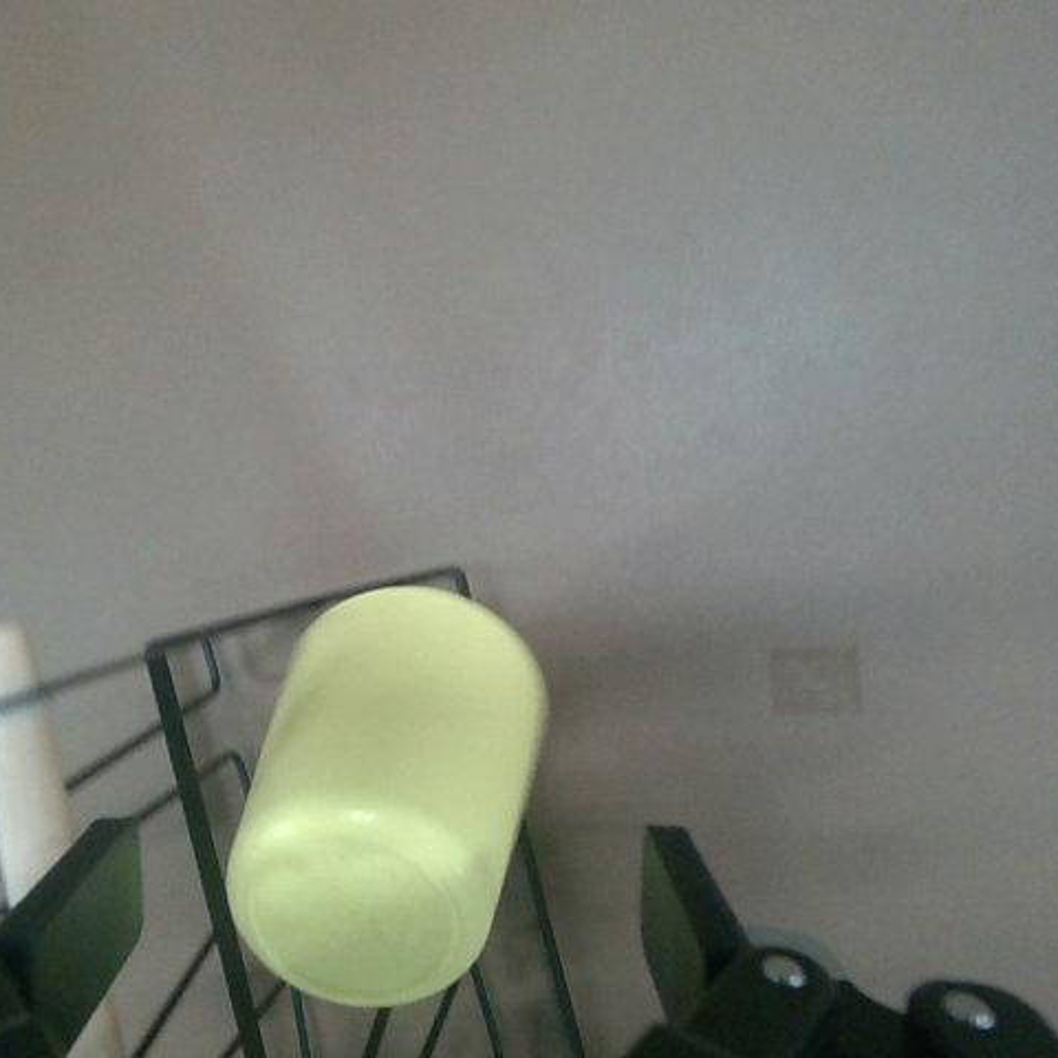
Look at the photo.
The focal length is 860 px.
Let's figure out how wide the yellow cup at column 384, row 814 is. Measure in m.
0.05 m
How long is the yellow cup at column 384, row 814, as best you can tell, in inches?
3 in
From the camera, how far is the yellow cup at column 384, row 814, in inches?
6 in
